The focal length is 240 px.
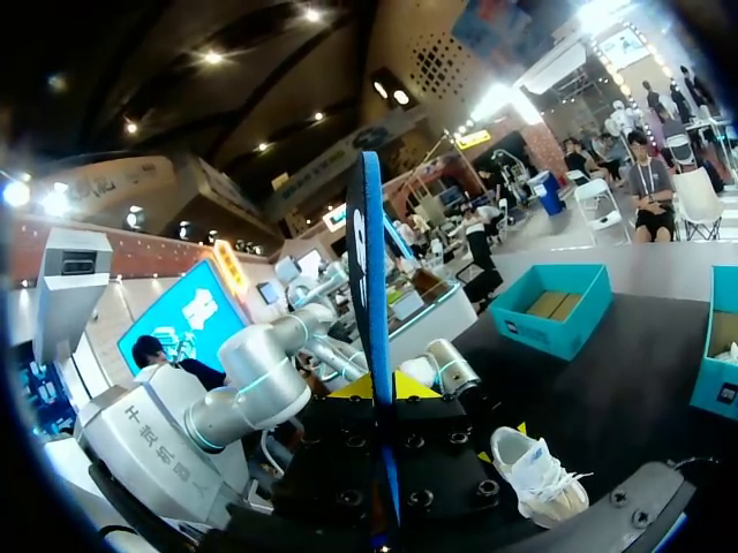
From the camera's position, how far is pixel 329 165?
6.135 metres

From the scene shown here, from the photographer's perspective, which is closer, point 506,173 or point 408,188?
point 506,173

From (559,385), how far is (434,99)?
6.984m

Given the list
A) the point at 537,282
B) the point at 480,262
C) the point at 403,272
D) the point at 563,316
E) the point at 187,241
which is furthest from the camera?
the point at 187,241

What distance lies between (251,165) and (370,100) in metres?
3.773

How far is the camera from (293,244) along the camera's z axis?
6.746 meters

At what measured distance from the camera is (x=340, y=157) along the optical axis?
6.088m

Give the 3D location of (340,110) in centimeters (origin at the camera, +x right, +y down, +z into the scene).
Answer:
(-123.0, -474.6, 533.3)

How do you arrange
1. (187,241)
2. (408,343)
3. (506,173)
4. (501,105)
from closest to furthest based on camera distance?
(408,343) < (187,241) < (501,105) < (506,173)

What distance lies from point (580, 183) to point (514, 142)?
2841 millimetres

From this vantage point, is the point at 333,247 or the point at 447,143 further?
the point at 333,247

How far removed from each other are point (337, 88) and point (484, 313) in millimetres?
6297

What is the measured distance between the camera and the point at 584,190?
5.475 feet

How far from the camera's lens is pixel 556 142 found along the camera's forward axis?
383.9cm

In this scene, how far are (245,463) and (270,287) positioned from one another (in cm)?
600.4

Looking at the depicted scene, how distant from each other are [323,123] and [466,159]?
13.245 feet

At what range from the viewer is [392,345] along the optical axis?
4.948 ft

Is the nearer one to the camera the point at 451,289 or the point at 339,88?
the point at 451,289

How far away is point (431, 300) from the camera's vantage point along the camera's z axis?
1.633 meters

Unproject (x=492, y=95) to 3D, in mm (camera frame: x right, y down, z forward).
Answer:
(2552, -4488, 4058)

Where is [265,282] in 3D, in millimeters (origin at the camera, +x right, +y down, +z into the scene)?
(-3102, -12, 5751)

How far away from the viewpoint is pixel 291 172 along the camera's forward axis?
255.36 inches

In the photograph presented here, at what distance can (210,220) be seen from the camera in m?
4.170
